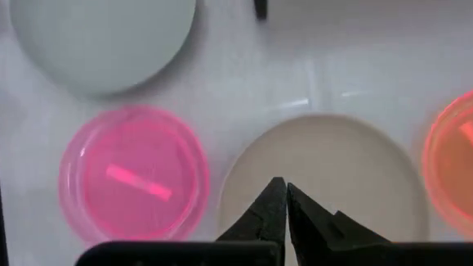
(1) In a straight line, how far is the pink plate seen at x=134, y=180 from the fingertips?
Solution: Close to 0.215 m.
